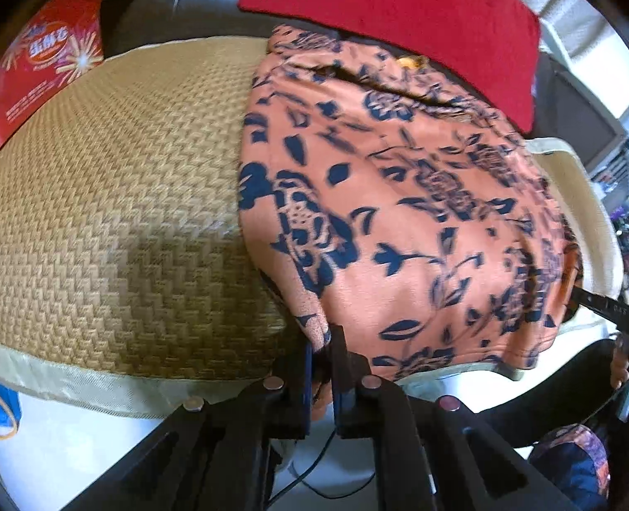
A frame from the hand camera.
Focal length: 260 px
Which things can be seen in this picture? In view are a floral cloth, a woven mat, a red cushion-like item, a red package, a black gripper and some dark cables.
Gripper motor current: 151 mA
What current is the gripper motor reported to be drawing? The gripper motor is reported to be drawing 151 mA.
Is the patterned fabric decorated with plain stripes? No, it is decorated with flowers and leaves.
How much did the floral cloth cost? Can't tell from a photo.
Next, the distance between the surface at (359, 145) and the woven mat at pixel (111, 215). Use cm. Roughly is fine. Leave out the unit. 21
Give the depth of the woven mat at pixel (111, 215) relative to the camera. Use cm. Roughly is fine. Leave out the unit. 12
